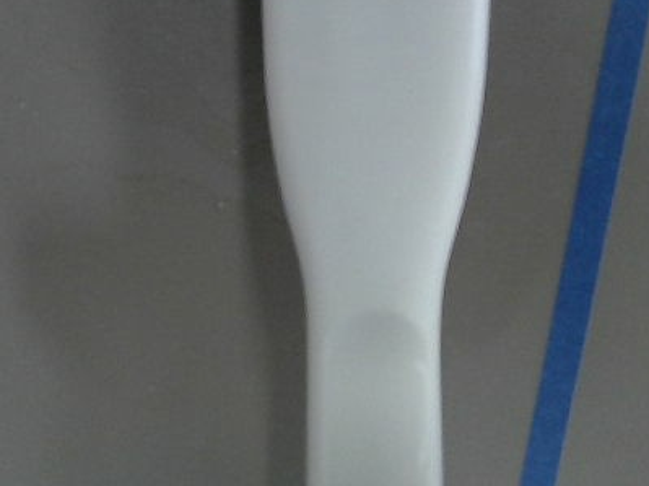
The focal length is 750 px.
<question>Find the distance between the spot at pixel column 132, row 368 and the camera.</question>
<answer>It's 19 cm away.</answer>
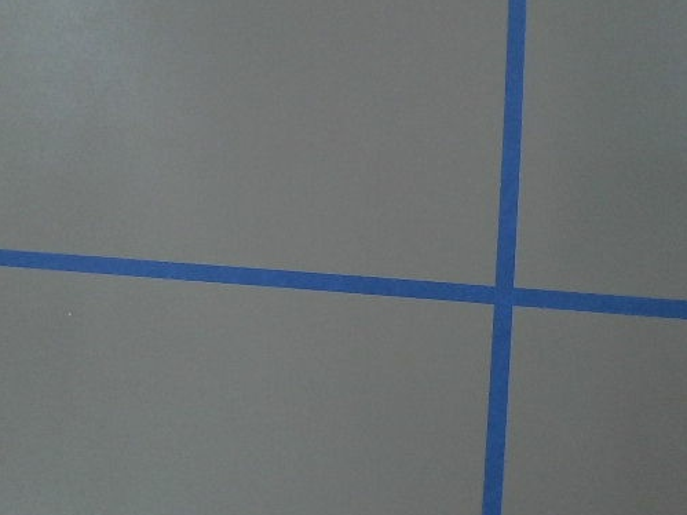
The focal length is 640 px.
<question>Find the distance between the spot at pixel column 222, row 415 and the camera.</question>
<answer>It's 35 cm away.</answer>
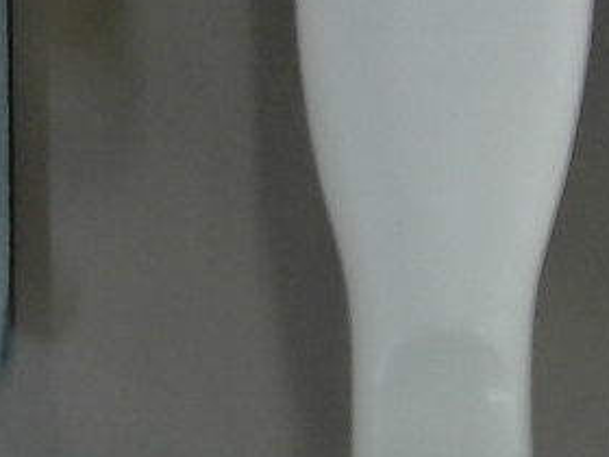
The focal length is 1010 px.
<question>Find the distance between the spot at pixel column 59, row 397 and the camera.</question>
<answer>It's 22 cm away.</answer>
